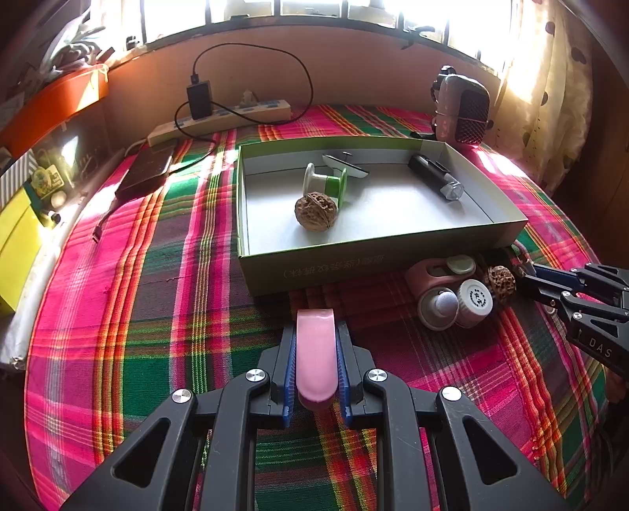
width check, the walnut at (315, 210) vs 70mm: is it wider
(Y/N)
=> N
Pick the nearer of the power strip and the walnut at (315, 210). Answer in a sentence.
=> Checking the power strip against the walnut at (315, 210), the one with less depth is the walnut.
